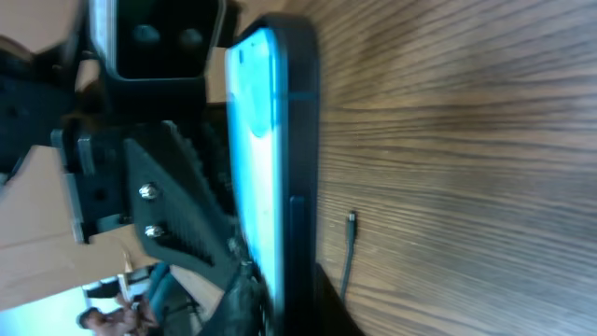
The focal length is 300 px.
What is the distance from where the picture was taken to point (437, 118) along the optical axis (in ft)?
0.689

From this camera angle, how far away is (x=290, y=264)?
6.5 centimetres

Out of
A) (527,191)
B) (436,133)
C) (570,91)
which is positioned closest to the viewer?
(570,91)

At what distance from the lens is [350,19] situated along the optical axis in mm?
252

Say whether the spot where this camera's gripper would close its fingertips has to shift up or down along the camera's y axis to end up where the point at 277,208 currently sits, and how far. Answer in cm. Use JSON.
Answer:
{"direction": "up", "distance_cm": 2.6}

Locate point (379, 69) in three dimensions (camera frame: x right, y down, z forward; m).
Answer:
(0.066, -0.077, 0.239)

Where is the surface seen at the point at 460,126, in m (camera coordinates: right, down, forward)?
(0.109, -0.027, 0.200)

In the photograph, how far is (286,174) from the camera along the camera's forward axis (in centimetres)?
6.1

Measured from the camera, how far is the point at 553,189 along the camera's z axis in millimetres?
167

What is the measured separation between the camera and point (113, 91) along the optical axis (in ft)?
0.444

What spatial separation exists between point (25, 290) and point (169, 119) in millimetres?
932

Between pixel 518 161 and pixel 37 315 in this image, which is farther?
pixel 37 315

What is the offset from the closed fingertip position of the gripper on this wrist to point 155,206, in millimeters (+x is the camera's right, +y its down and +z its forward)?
(-59, -18, 32)

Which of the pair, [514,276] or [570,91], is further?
[514,276]

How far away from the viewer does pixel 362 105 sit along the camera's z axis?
258mm

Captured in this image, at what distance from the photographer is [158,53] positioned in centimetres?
13.0

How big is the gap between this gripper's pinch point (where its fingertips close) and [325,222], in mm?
230

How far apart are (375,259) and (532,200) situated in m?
0.137

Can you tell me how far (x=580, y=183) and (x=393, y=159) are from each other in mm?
113

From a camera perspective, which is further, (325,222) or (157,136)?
(325,222)

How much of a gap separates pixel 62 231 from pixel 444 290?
935 millimetres

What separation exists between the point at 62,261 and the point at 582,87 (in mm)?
1048

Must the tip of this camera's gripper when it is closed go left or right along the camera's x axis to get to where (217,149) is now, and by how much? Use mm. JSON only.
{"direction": "left", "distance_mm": 35}

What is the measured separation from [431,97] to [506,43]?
0.052m

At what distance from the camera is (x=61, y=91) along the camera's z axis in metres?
0.168

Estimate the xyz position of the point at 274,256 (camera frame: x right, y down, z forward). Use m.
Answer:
(-0.004, 0.019, 0.064)

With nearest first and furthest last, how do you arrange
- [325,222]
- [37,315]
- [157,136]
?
[157,136]
[325,222]
[37,315]
